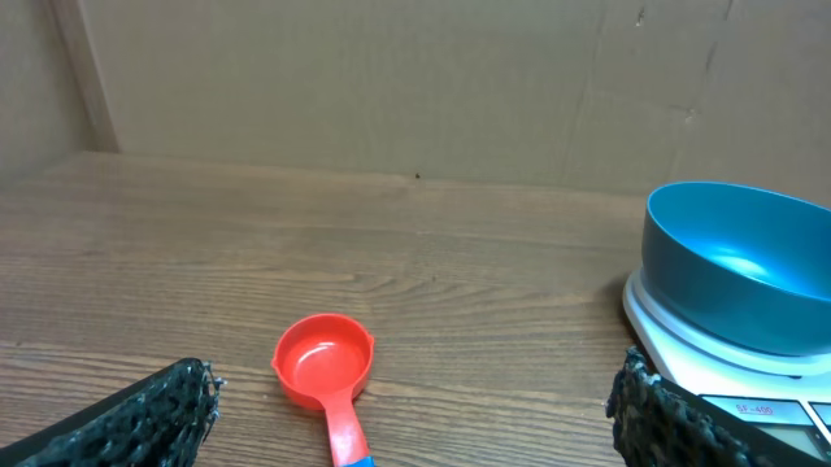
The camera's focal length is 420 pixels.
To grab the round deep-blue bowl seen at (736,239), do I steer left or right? right
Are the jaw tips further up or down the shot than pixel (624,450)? up
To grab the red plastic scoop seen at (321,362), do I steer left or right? left
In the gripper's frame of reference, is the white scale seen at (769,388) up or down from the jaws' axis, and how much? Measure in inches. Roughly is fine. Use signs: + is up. -6
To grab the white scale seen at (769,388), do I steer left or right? right
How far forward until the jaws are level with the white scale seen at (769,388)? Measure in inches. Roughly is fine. 5
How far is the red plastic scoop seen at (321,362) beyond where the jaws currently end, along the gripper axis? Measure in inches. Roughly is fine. 6
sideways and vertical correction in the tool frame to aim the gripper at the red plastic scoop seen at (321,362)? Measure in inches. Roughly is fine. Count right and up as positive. (-3, -5)
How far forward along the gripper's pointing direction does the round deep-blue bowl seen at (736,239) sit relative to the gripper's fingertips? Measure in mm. 267
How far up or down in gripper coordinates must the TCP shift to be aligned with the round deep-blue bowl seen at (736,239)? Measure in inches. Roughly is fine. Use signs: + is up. -4
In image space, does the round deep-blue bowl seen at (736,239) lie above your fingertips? yes
